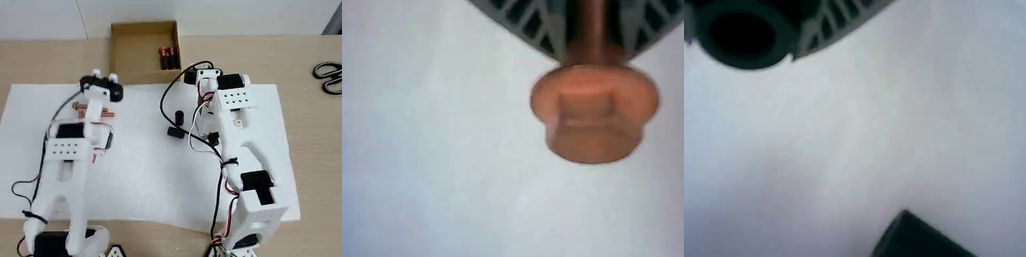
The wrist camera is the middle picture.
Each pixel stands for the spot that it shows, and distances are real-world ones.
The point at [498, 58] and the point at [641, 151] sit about 10.0 cm from each other.
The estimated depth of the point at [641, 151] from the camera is 17.7 cm.
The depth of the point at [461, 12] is 16.7 cm.
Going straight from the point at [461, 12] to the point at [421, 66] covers 4.0 cm.
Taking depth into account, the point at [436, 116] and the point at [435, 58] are 3.5 cm apart.
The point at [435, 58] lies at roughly 17.4 cm from the camera.
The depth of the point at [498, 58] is 17.1 cm.
